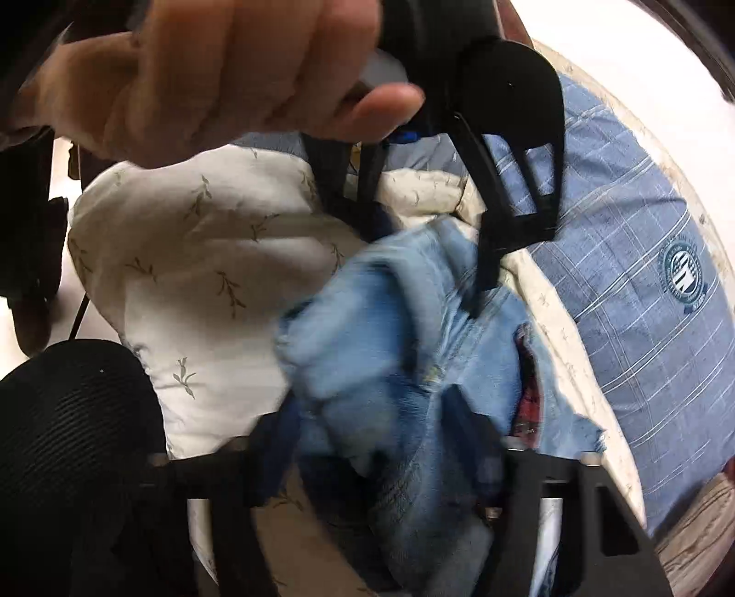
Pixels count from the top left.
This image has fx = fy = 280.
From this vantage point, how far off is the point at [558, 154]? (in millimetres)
Roughly 95 millimetres.
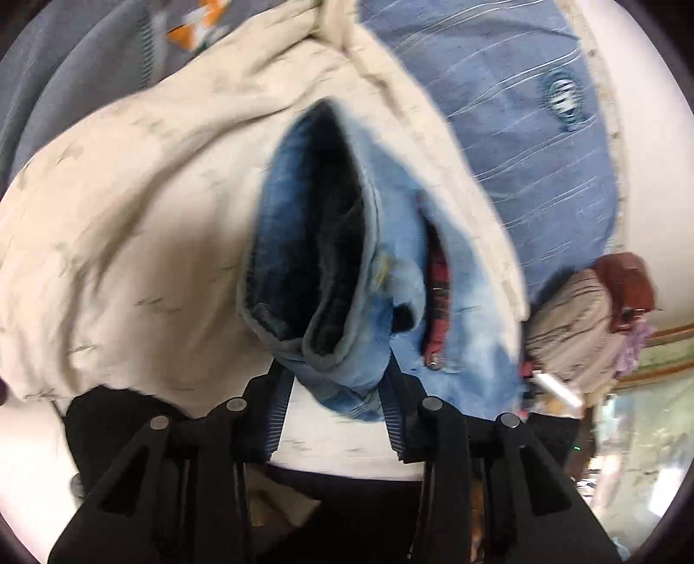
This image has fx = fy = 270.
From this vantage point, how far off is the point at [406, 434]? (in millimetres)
Roughly 70 millimetres.
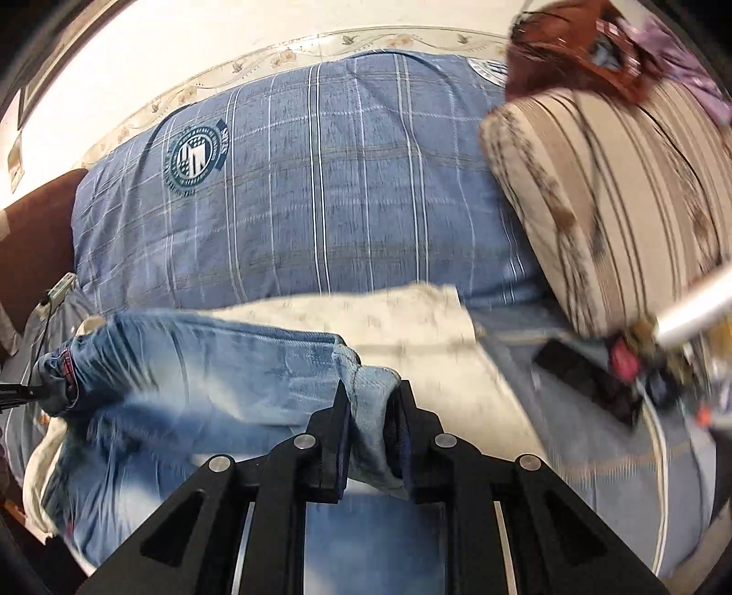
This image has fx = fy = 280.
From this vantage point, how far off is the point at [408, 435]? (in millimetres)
Roughly 78 millimetres.
